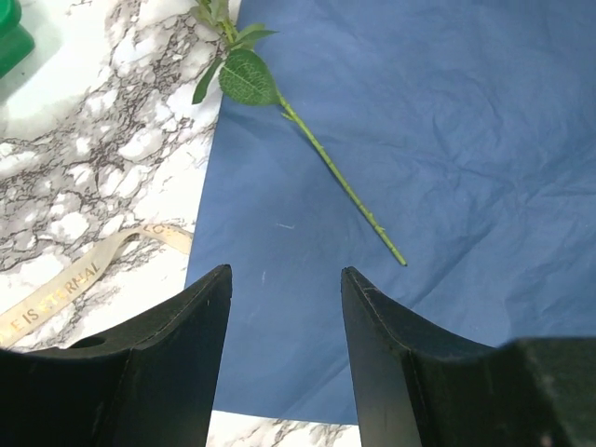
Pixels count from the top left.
The green stem at (286, 106) is located twenty-two centimetres from the end effector's fingertips.
